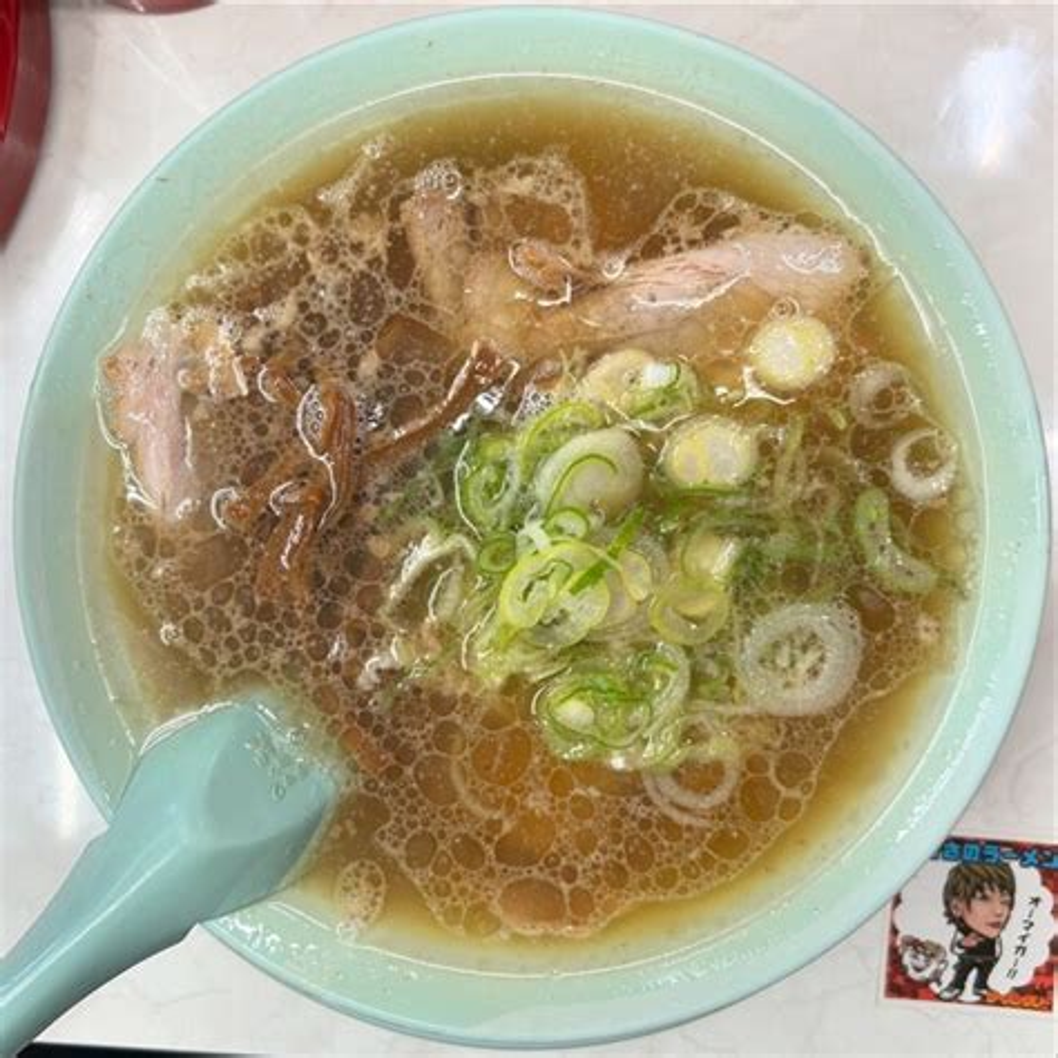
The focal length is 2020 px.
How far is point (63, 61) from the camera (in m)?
0.462
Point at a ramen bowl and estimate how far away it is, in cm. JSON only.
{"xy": [963, 376], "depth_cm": 40.7}
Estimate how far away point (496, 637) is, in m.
0.414
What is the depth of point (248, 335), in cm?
42.7
